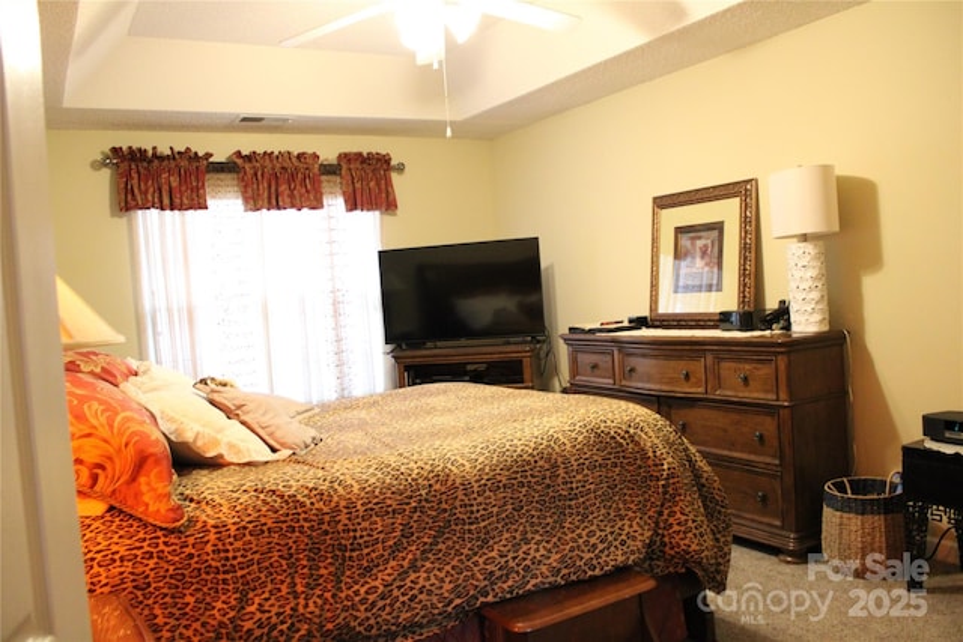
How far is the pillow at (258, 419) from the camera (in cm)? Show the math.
Edge pixels: (194, 385), (321, 439)
Real size ≈ 43.4 cm
Size in the image = √((321 - 194)² + (439 - 385)²) = 138 px
Focal length ≈ 750 px
Depth = focal length · real size / size in the image = 750 · 43.4 / 138 = 235.9 cm
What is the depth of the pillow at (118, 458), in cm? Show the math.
Edge pixels: (67, 372), (181, 523)
Real size ≈ 41.2 cm
Size in the image = √((181 - 67)² + (523 - 372)²) = 189 px
Depth = focal length · real size / size in the image = 750 · 41.2 / 189 = 163.5 cm
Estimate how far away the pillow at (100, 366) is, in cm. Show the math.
Edge pixels: (64, 354), (134, 375)
Real size ≈ 20.6 cm
Size in the image = √((134 - 64)² + (375 - 354)²) = 73 px
Depth = focal length · real size / size in the image = 750 · 20.6 / 73 = 211.6 cm
